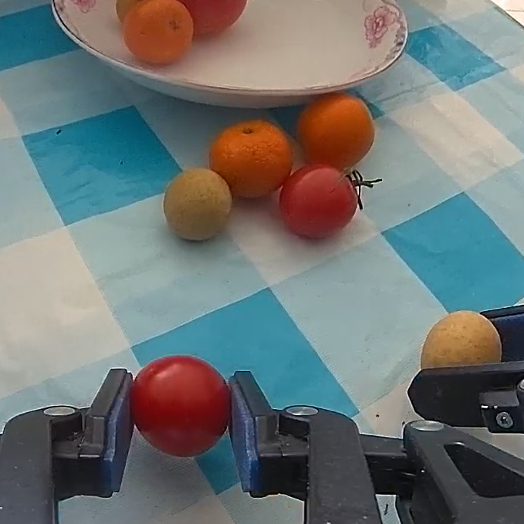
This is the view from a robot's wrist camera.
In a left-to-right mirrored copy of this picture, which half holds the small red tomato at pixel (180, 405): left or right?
right

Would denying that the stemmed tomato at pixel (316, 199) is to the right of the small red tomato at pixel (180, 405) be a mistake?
yes

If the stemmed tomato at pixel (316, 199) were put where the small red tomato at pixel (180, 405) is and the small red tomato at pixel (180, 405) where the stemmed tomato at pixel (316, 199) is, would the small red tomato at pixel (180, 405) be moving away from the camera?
yes

